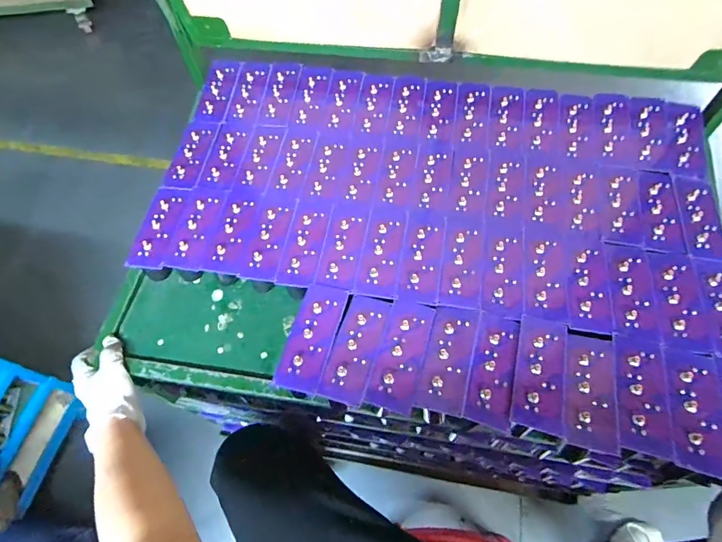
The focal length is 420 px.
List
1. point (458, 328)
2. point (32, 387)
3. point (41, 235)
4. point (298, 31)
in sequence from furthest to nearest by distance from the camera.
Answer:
point (41, 235), point (32, 387), point (298, 31), point (458, 328)

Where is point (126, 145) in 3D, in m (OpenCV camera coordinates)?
(-1.291, -0.689, 2.314)

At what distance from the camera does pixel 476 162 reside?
2.119 feet

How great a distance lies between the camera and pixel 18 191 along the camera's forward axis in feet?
6.508

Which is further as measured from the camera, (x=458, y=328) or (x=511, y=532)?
(x=511, y=532)

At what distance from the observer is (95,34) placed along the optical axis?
2.184m

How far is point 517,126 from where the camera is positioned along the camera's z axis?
0.676 m

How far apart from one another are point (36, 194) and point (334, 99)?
2.030 metres

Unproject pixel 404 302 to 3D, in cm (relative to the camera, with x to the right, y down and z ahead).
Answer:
(5.6, 4.0, 53.8)

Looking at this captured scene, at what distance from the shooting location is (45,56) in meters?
2.195

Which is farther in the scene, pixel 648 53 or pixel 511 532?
pixel 511 532

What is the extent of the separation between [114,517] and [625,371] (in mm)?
556

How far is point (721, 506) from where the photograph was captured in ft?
1.534

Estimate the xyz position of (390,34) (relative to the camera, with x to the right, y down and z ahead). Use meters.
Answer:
(0.046, -0.364, 0.648)

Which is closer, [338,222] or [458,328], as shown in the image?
[458,328]

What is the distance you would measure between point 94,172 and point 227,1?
1963mm

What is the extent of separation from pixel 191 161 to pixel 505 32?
0.848 m

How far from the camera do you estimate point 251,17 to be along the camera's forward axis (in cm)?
65.9

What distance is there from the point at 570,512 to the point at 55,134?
287.6 cm

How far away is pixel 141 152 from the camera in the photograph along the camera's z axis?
91.91 inches

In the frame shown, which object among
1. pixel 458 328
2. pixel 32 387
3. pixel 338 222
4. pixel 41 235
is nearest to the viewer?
pixel 458 328

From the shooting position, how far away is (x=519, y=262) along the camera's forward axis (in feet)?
1.861

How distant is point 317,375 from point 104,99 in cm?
245.9
